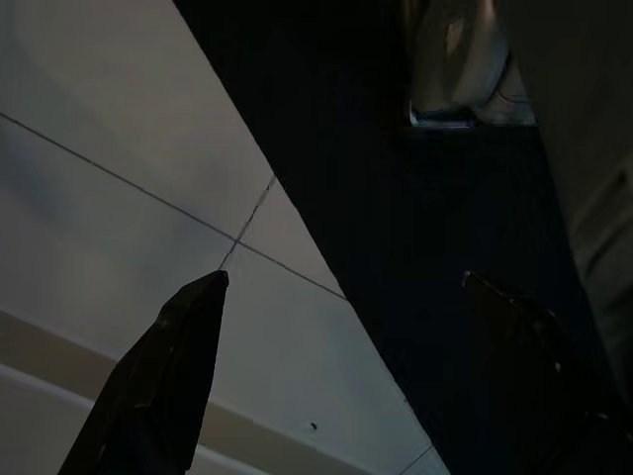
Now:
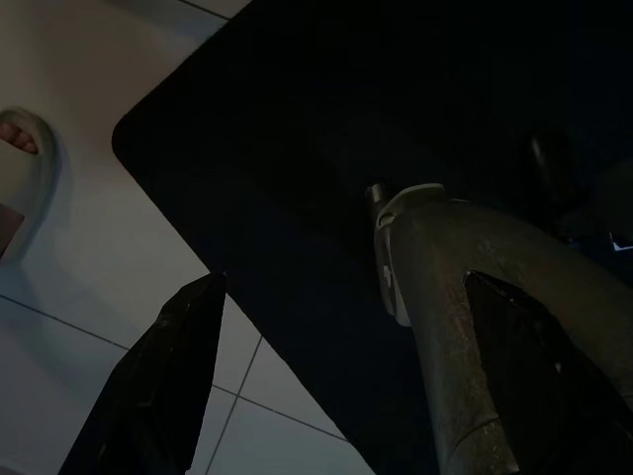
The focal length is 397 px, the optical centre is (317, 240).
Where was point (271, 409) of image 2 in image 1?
[272, 259]
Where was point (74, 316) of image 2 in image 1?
[42, 121]
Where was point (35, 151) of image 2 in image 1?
out of view
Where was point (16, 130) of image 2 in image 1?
out of view
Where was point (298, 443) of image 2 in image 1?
[295, 298]
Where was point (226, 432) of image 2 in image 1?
hidden
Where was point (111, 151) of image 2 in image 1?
out of view
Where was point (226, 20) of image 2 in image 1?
out of view
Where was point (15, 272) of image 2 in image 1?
out of view
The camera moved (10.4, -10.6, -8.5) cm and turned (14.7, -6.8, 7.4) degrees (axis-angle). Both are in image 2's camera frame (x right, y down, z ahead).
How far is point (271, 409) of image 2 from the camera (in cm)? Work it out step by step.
In image 1: (272, 259)
Lens distortion: small
Without the rotation = (272, 259) rotated by (-14.7, 6.8, -7.4) degrees = (328, 367)
Parallax in x = 328 − 271 = 57 px
Pixels from centre = 328 − 317 = 11 px
Depth = (focal length × move right − pixels from centre × move ahead) / parallax = (397 × 10.4 − 11 × (-8.5)) / 57 = (4128.8 − (-93.5)) / 57 = 4222.3 / 57 = 74.1 cm
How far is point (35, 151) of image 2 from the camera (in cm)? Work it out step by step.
In image 1: out of view, so can't triangulate
Depth ≈ 63.0 cm
